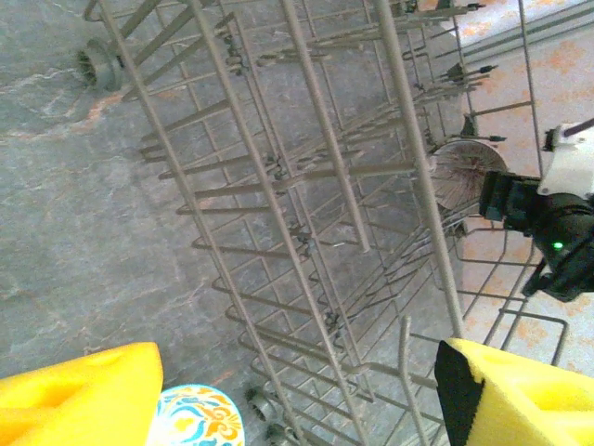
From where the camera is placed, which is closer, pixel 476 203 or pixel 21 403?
pixel 21 403

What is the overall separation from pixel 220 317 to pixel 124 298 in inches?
3.65

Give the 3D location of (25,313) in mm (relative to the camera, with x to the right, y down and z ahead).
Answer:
(-183, 62, 248)

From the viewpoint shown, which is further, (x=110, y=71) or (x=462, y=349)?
(x=110, y=71)

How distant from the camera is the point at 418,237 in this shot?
1.939 feet

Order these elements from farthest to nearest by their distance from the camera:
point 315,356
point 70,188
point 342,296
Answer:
1. point 342,296
2. point 70,188
3. point 315,356

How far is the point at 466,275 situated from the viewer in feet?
2.430

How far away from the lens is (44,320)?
255 millimetres

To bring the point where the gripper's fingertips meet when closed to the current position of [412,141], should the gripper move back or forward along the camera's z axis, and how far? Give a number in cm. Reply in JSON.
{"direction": "forward", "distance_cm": 3.5}

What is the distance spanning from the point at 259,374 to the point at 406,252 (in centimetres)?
30.5

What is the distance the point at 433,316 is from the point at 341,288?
0.258 m

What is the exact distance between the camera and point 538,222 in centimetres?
37.2

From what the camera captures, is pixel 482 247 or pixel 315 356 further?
pixel 482 247

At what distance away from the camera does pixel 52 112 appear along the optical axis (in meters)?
0.260

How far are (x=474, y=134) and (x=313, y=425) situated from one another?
47.3 cm

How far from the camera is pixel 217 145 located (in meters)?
0.351

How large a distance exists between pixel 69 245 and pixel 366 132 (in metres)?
0.380

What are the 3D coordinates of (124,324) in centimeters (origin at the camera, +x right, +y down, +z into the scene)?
(-13.5, 8.1, 29.1)

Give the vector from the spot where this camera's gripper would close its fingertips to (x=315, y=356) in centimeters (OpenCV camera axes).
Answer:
(1.4, 5.3, 14.8)

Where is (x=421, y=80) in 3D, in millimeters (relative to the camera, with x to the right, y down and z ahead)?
(217, -240, 609)

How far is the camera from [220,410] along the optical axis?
298mm

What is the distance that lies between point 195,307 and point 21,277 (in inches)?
5.31

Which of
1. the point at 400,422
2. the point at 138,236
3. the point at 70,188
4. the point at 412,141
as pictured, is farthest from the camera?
the point at 400,422

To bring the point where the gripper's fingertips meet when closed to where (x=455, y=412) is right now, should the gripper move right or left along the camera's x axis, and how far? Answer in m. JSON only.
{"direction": "right", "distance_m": 0.036}

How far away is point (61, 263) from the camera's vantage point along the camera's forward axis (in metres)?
0.263

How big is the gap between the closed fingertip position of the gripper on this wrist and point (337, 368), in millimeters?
141

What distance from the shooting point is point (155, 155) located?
0.310 meters
